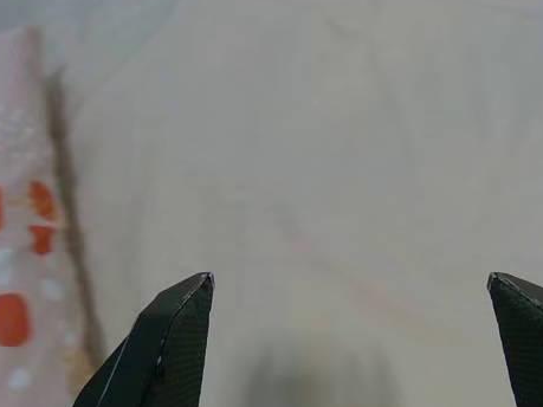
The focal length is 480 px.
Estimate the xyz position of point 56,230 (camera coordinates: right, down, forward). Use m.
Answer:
(-0.170, 0.022, 0.397)

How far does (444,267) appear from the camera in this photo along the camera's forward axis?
1.153 ft

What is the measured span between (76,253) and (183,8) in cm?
32.4

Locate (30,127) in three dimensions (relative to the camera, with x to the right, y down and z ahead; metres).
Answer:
(-0.207, -0.065, 0.437)

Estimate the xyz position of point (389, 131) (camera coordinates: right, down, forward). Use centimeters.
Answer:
(10.8, -6.5, 43.0)

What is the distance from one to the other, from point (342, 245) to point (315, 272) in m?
0.031

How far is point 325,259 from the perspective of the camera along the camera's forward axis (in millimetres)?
379

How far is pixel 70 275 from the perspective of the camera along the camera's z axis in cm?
38.9

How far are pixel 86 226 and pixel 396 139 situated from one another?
29.3 cm

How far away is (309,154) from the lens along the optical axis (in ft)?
1.432

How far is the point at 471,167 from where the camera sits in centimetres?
39.1

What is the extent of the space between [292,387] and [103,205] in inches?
9.84

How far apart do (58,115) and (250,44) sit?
0.725 feet

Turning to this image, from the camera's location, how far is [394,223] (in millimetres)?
381

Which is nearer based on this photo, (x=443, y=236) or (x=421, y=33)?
(x=443, y=236)

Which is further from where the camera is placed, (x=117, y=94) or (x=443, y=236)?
(x=117, y=94)

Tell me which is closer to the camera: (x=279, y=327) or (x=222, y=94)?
(x=279, y=327)

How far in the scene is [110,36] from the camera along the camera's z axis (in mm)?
601

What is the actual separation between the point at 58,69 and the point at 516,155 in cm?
50.8

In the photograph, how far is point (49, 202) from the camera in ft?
1.335

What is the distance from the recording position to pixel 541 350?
0.275ft
